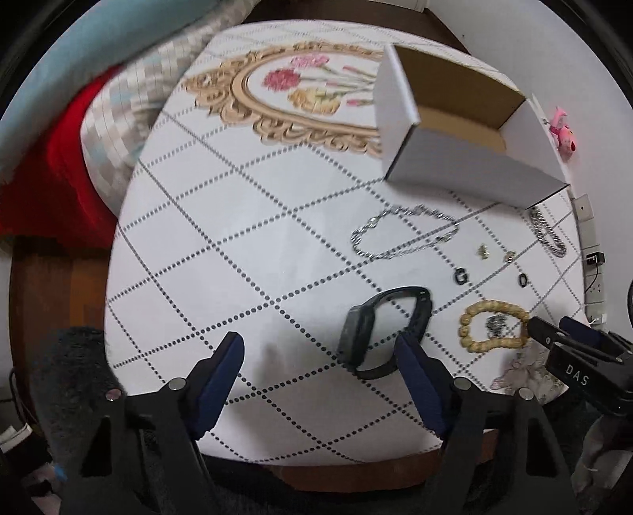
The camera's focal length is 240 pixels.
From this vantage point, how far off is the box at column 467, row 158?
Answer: 5.5 inches
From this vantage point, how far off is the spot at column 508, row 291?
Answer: 6.9 inches
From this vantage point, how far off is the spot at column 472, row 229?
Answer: 7.2 inches
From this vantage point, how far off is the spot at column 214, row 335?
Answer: 6.4 inches
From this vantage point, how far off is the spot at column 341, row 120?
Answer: 7.8 inches
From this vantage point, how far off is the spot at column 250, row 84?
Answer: 8.1 inches
